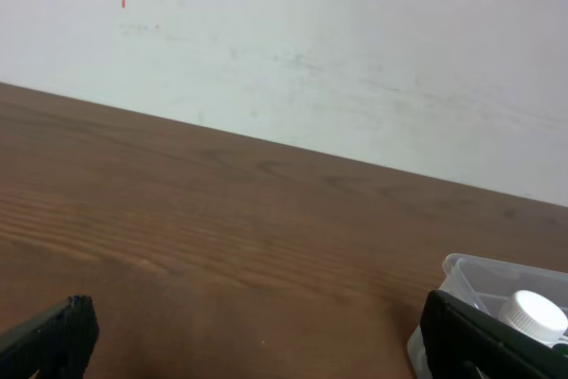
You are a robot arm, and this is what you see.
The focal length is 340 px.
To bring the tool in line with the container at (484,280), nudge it right.
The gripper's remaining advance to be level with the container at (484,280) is 0.147 m.
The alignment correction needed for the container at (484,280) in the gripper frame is 0.192 m to the right and 0.118 m down.
